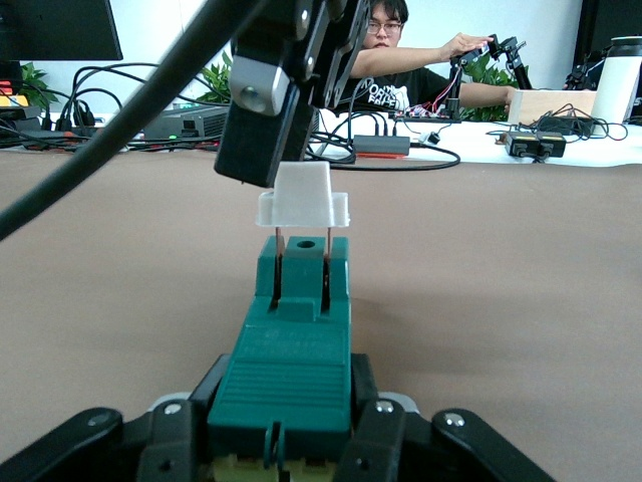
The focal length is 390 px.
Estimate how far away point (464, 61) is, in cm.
122.0
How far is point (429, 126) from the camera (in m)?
1.063
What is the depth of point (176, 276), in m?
0.259
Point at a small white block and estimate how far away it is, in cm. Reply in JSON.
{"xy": [303, 196], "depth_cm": 17.0}
